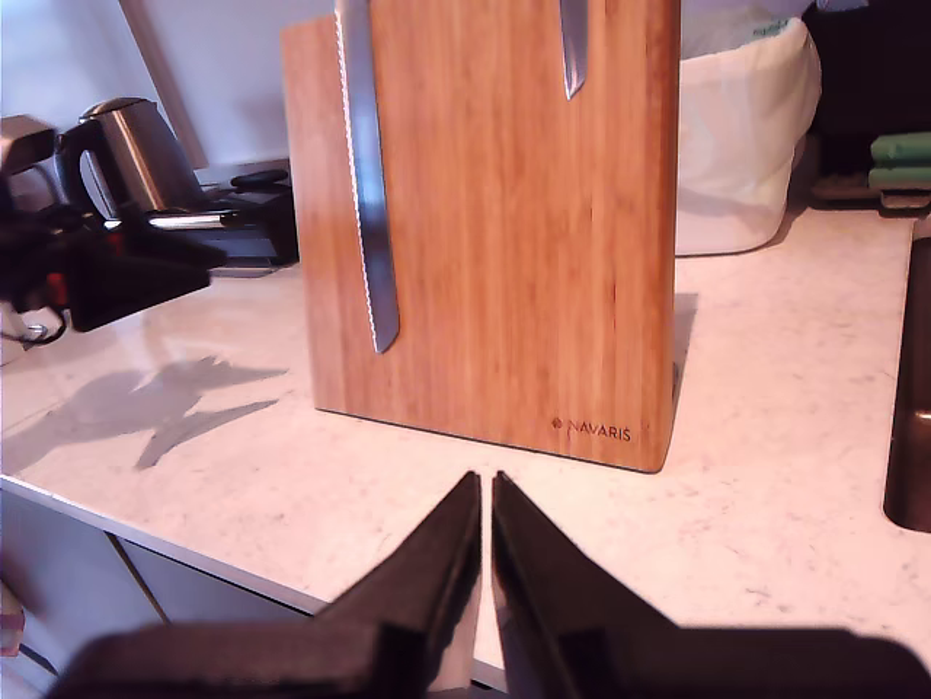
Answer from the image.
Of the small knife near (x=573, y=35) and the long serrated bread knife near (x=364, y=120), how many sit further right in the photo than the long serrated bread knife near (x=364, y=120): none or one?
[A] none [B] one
B
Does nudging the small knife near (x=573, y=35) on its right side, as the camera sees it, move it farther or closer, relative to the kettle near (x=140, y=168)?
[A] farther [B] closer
B
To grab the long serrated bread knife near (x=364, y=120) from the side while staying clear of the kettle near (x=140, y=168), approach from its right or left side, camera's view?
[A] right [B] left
A
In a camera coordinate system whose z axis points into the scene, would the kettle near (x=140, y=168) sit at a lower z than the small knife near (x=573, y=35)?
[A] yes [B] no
B
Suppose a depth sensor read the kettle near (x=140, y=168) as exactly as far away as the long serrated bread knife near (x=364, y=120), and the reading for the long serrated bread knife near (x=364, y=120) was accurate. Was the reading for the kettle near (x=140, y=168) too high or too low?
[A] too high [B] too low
B
